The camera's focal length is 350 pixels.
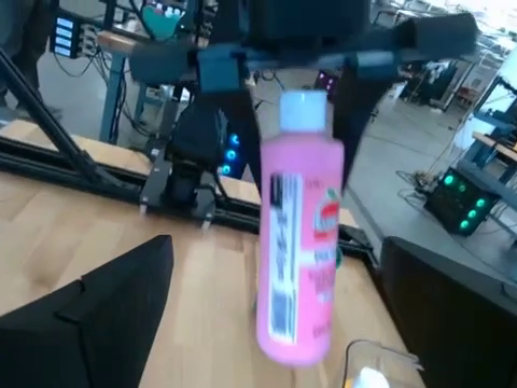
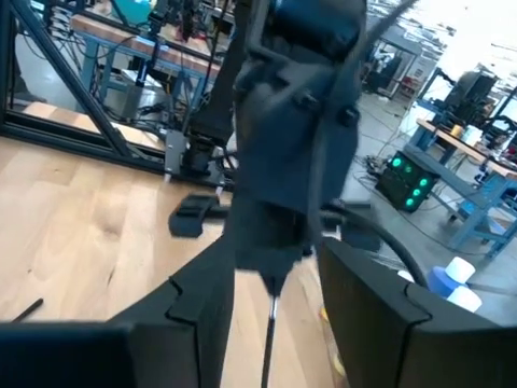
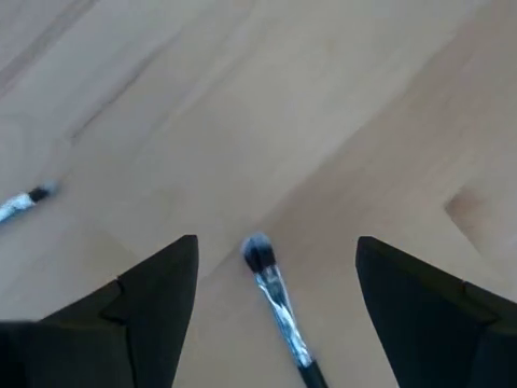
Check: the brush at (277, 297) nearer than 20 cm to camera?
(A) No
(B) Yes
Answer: B
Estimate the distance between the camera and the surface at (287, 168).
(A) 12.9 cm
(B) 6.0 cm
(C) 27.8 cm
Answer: A
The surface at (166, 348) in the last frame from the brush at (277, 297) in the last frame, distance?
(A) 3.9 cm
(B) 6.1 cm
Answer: B
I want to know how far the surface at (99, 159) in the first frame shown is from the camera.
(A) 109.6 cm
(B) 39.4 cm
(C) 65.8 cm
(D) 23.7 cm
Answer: C
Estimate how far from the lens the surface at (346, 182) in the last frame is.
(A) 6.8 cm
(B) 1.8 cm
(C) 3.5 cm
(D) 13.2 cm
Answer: D
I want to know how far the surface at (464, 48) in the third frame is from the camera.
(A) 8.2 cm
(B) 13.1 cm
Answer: B
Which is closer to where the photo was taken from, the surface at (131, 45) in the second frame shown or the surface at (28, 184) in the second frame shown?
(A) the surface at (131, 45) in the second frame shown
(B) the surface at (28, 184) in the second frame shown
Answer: B
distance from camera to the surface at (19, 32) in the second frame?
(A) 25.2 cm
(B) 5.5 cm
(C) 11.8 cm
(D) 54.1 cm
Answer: D
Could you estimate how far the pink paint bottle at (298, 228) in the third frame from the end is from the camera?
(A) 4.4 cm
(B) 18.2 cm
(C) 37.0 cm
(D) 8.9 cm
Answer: B
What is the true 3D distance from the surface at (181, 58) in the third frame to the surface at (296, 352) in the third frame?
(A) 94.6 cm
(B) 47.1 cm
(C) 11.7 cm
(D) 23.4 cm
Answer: C
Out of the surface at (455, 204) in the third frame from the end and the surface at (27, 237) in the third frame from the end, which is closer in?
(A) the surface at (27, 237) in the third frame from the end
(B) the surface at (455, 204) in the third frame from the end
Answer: A
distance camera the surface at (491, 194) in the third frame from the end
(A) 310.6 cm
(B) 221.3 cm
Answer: A
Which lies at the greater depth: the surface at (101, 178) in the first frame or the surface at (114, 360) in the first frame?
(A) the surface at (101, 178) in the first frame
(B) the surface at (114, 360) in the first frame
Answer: A
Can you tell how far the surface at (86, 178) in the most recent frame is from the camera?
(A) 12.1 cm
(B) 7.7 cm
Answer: A
